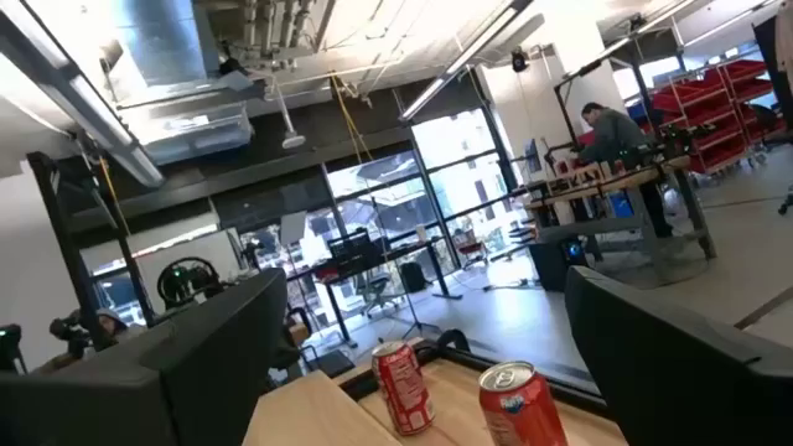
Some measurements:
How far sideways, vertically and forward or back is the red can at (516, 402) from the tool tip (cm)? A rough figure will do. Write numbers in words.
Right by ten centimetres, then down by twenty-two centimetres, then forward by eighteen centimetres
